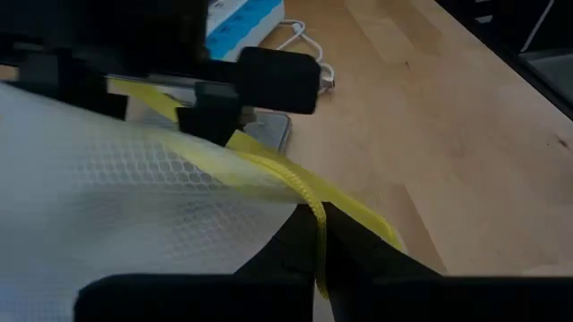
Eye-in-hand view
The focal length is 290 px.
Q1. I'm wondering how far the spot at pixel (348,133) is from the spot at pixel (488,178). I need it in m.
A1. approx. 0.114 m

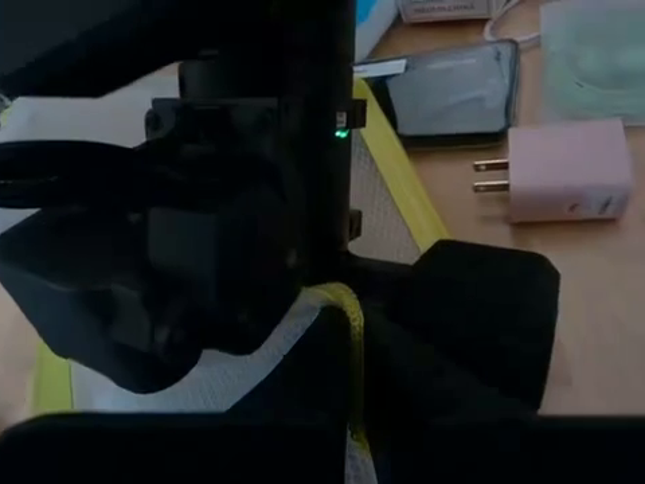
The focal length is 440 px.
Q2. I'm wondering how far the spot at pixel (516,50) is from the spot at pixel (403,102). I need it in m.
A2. approx. 0.070 m

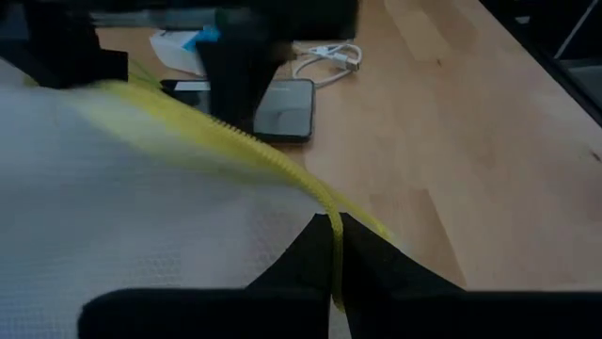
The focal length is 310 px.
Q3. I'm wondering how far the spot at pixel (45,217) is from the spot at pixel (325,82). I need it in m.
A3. approx. 0.252 m

